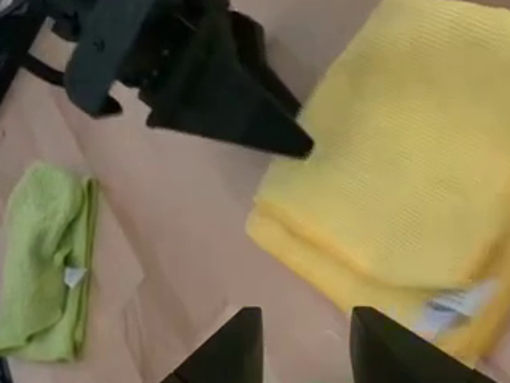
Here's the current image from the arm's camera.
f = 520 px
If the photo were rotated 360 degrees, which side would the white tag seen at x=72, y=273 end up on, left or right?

Left.

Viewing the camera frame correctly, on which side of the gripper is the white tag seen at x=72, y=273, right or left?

Left.

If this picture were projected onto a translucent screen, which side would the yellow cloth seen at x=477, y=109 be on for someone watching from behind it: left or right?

Left.

